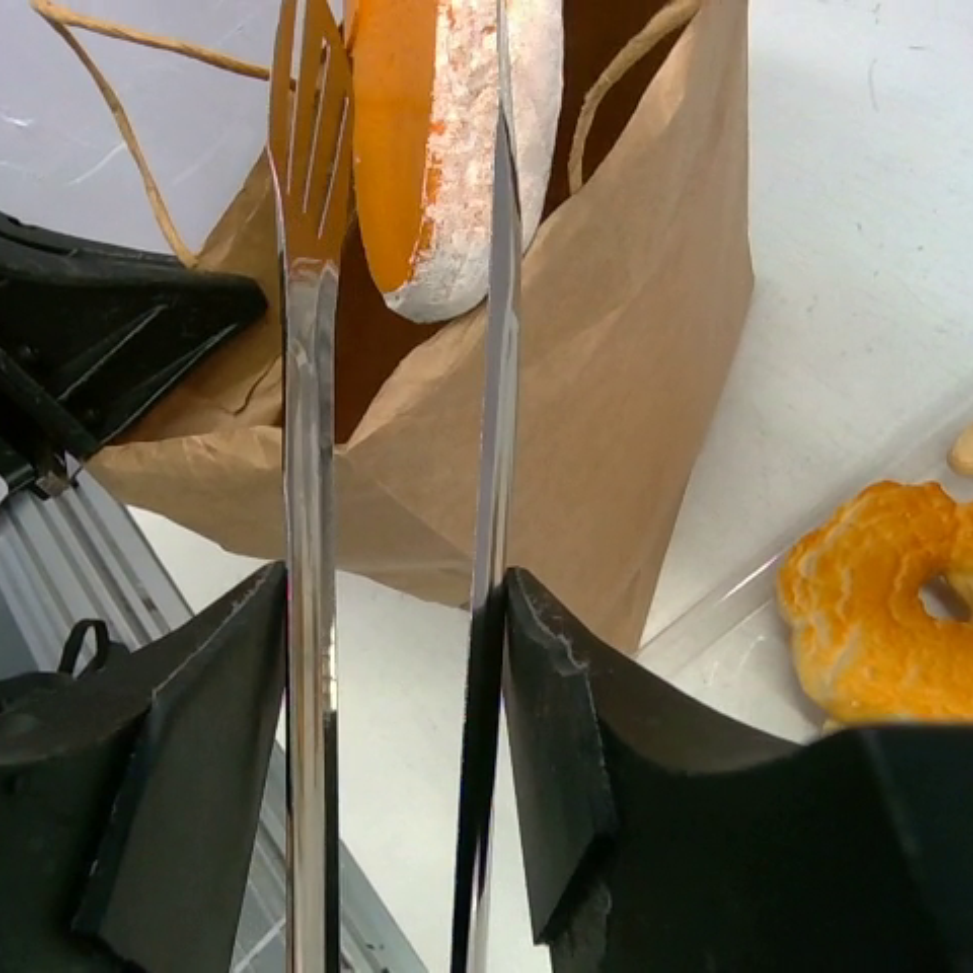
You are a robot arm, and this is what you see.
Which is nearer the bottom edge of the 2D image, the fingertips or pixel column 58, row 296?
The fingertips
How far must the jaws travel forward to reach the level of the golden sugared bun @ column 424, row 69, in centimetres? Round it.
9 cm
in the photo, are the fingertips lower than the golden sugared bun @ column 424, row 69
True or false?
True
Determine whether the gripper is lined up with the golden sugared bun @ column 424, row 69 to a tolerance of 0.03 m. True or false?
False
